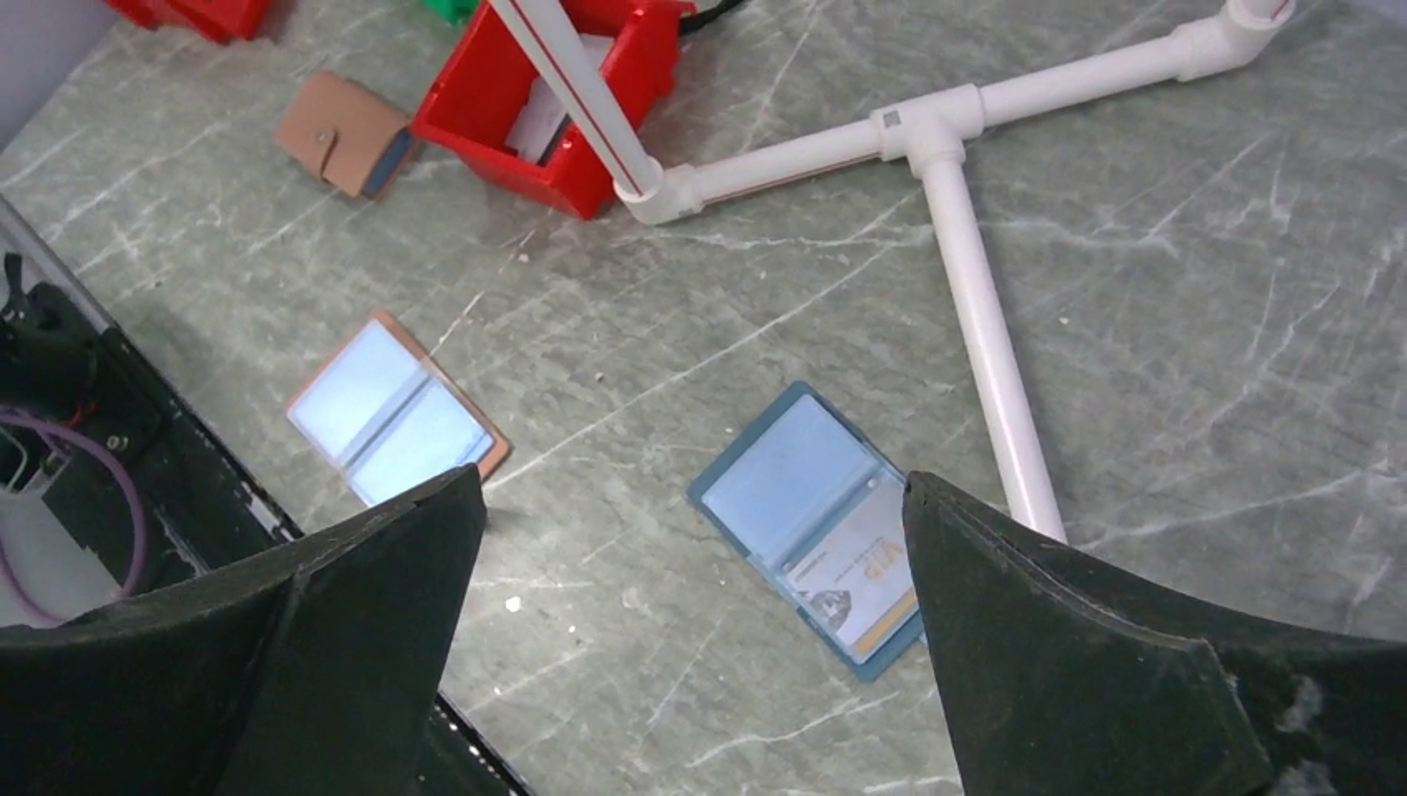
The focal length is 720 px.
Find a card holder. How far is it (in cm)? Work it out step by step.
Pixel: (798, 493)
Edges: (773, 588), (898, 469)
Size in pixels = sqrt((898 - 773)^2 + (588 - 469)^2) = 173 px
Physical size ≈ 10.4 cm
Distance from the camera = focal length * physical size / size in pixels = 720 * 10.4 / 173 = 43.3 cm
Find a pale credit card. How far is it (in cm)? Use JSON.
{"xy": [851, 579], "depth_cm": 42.3}
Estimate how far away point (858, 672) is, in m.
0.42
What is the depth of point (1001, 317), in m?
0.42
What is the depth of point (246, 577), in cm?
8.8
